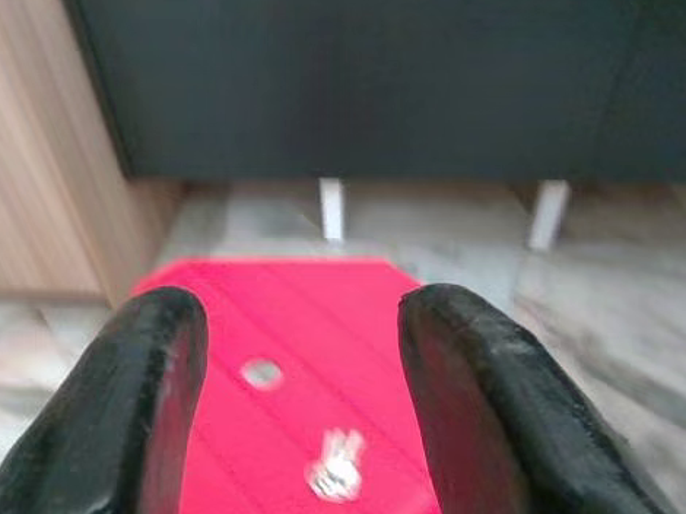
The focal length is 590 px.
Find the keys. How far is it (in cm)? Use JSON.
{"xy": [333, 465], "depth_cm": 38.8}
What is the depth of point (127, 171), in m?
1.062
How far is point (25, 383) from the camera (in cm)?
104.8
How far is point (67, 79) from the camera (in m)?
0.887
